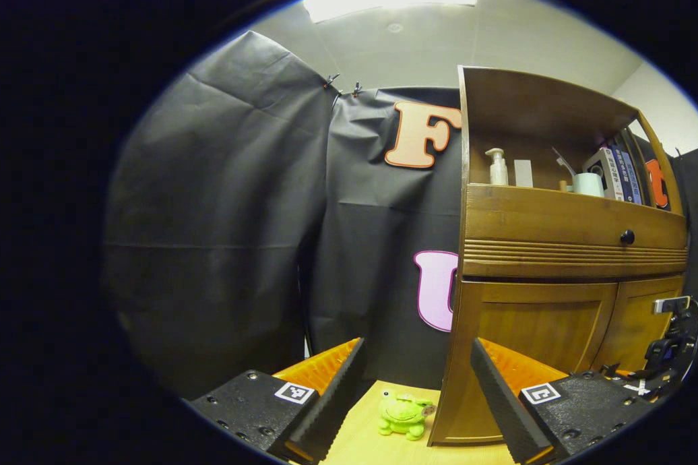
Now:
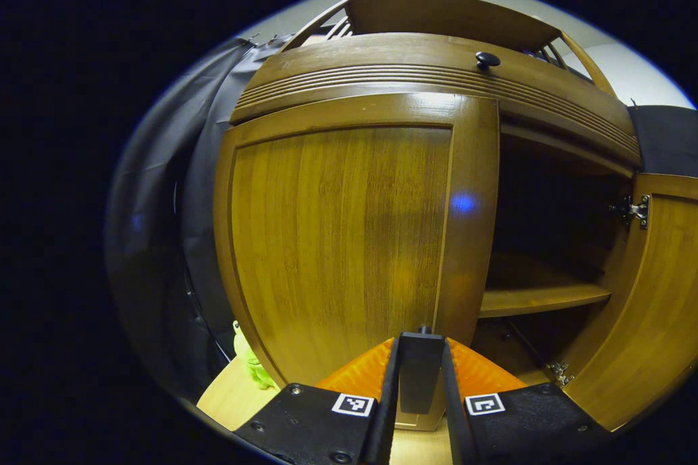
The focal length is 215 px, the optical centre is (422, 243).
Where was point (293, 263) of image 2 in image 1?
hidden
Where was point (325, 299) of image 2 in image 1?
hidden
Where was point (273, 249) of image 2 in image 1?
hidden
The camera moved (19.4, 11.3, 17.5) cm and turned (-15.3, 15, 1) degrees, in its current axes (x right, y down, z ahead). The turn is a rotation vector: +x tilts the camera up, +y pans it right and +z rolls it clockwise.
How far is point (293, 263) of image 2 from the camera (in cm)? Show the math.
In image 1: hidden, so can't triangulate
Depth ≈ 16.3 cm
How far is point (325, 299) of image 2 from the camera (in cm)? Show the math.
In image 1: hidden, so can't triangulate
Depth ≈ 16.9 cm
